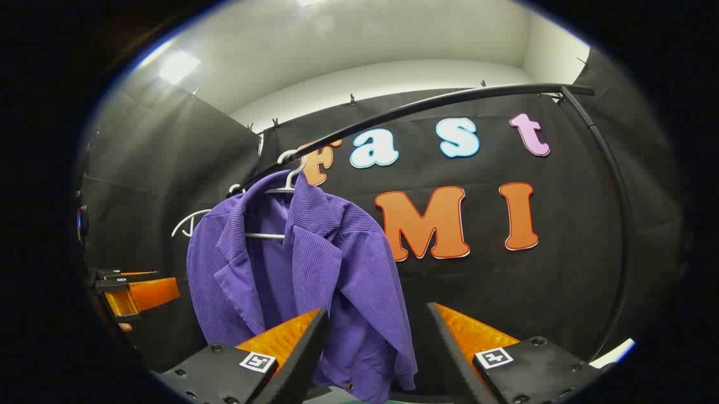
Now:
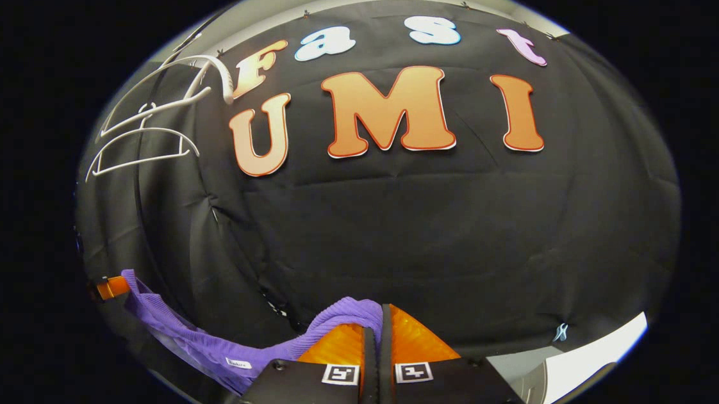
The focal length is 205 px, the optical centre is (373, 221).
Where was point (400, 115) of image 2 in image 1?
[431, 232]
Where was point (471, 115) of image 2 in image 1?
[482, 227]
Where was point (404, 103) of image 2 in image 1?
[434, 222]
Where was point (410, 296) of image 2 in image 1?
[431, 360]
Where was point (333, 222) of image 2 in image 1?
hidden
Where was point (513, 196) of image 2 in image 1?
[511, 283]
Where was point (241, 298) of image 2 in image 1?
hidden
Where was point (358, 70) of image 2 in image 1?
[402, 189]
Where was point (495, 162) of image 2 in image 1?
[498, 261]
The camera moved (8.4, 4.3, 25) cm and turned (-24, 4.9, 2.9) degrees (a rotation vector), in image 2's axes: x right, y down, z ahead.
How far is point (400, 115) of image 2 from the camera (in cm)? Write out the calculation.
In image 1: (431, 232)
Lens distortion: too large to triangulate
Depth by eye ~ 49.6 cm
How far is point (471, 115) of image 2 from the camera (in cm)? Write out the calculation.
In image 1: (482, 227)
Lens distortion: too large to triangulate
Depth by eye ~ 46.8 cm
